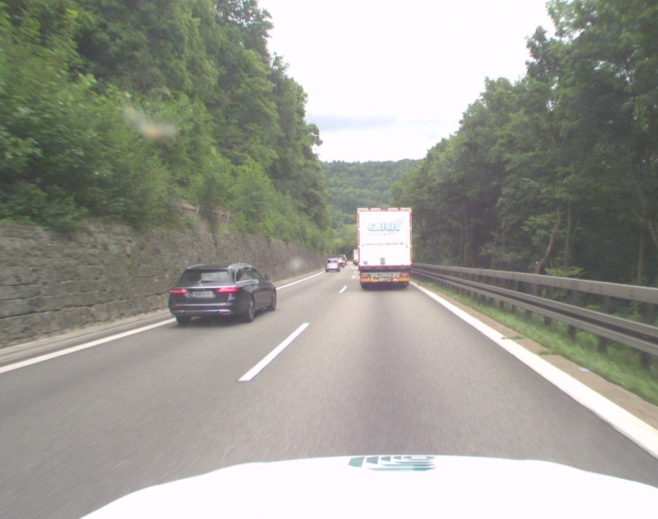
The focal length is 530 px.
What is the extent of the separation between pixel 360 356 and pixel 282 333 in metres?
3.42

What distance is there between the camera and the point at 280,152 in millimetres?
65524

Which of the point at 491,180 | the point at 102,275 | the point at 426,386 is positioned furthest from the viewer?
the point at 491,180

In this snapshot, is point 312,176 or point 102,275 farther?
point 312,176

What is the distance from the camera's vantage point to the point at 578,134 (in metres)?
21.1

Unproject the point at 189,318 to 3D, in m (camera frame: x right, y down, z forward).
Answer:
(-2.87, 1.22, 11.55)

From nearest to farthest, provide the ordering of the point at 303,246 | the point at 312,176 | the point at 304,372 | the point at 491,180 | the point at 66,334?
the point at 304,372 < the point at 66,334 < the point at 491,180 < the point at 303,246 < the point at 312,176

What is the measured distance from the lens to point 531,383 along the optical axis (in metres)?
6.30

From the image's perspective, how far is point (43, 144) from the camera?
39.3ft

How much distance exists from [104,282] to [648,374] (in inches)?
489

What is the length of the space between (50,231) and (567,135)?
15584mm

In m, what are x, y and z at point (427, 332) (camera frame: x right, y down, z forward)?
(2.11, 1.52, 10.97)

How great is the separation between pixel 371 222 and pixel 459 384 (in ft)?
59.8

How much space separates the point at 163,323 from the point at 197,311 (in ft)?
2.56

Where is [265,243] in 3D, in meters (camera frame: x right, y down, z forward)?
(-4.00, -1.04, 35.76)

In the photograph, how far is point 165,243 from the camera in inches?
733

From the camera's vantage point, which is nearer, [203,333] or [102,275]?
[203,333]

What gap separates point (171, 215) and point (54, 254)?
8479 millimetres

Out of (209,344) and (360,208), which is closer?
(209,344)

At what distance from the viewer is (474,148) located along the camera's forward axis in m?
30.4

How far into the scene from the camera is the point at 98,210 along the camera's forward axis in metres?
15.0

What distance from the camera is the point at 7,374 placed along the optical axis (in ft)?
26.8

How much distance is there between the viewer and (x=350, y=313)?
1550cm
